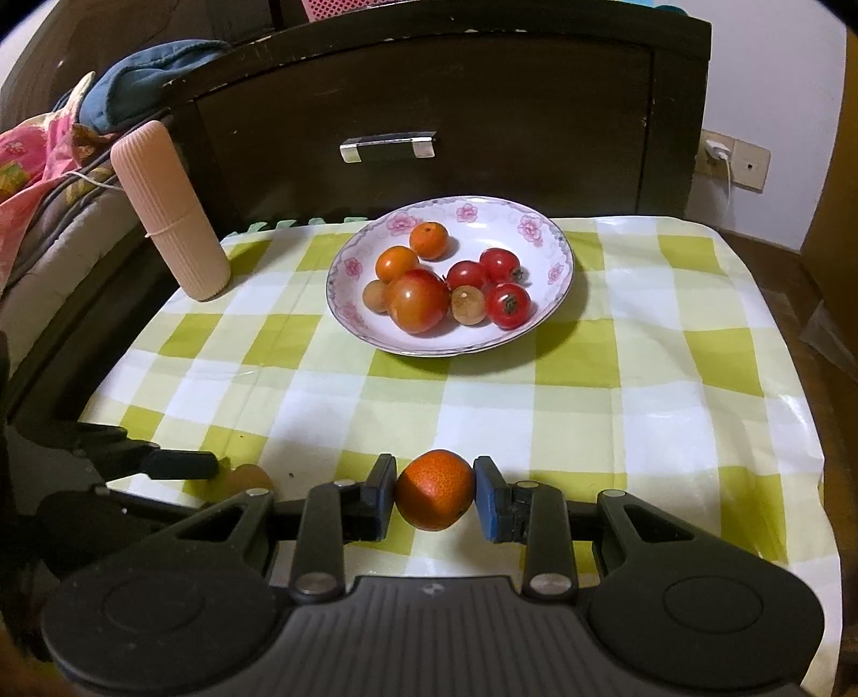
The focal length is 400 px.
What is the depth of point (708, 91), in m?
0.443
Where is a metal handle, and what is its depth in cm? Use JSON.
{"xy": [391, 146], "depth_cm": 31.8}
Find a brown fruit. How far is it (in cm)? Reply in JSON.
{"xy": [433, 495], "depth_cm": 12.9}
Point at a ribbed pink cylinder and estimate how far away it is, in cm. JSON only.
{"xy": [147, 165], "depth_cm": 24.0}
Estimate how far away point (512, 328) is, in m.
0.255
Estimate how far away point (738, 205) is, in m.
0.578
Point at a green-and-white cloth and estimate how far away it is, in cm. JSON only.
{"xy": [659, 385], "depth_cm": 22.5}
